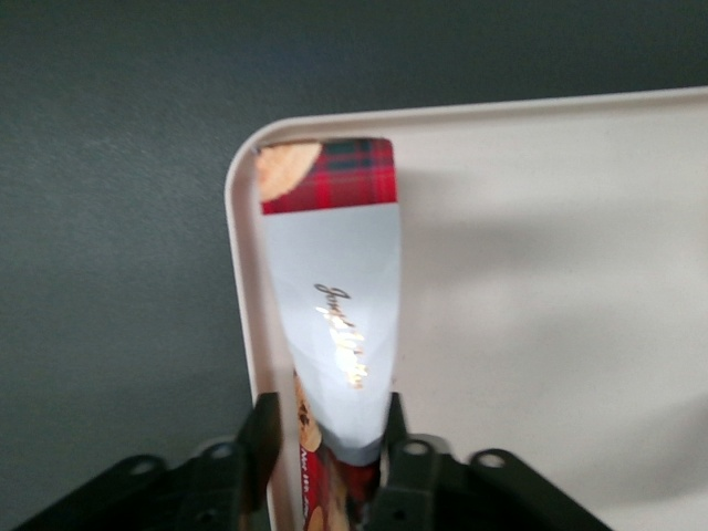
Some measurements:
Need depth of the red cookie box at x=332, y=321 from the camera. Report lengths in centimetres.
12.8 centimetres

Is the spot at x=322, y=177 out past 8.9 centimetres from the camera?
Yep

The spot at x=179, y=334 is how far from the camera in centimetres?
20.6 centimetres

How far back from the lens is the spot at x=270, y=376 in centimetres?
21.0 centimetres

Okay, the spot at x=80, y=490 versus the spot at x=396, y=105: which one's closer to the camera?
The spot at x=80, y=490

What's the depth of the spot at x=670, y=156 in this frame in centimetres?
21.0 centimetres

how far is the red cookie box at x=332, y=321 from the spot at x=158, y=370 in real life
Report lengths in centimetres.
12.3 centimetres

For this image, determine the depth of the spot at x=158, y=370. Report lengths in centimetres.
20.7 centimetres

